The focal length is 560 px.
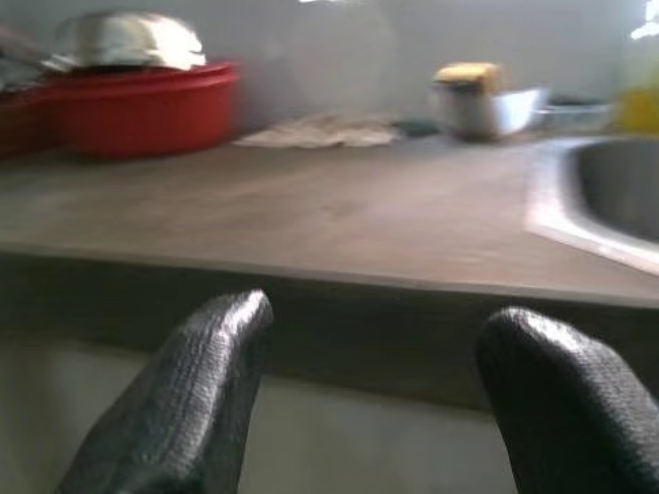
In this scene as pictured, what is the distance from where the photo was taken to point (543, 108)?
0.721 m

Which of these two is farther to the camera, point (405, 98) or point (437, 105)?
point (405, 98)

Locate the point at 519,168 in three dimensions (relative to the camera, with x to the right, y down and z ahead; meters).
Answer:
(0.191, -0.079, 0.552)

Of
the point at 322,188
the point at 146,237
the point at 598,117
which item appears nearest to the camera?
the point at 146,237

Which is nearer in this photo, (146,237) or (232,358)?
(232,358)

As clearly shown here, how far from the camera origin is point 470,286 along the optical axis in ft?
0.992

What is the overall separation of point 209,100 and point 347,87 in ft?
0.760

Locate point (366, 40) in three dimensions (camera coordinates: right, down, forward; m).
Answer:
(0.058, -0.318, 0.850)

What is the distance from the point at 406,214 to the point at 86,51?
53.0 centimetres

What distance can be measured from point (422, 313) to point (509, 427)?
8.50 inches

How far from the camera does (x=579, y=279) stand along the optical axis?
0.982ft

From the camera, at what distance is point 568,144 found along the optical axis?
2.113 ft

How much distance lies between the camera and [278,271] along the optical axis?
1.122 feet

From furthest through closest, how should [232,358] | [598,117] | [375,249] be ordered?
1. [598,117]
2. [375,249]
3. [232,358]

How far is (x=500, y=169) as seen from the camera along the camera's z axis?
1.809 ft

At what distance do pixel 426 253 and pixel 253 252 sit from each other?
116 mm

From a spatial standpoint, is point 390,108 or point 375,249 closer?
point 375,249

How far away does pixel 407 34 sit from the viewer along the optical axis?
32.58 inches

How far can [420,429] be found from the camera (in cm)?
35.4

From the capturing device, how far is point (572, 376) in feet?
0.237

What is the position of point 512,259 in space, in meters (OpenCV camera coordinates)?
(0.112, 0.007, 0.334)

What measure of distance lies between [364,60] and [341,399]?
2.071 feet

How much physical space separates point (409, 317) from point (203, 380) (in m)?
0.249
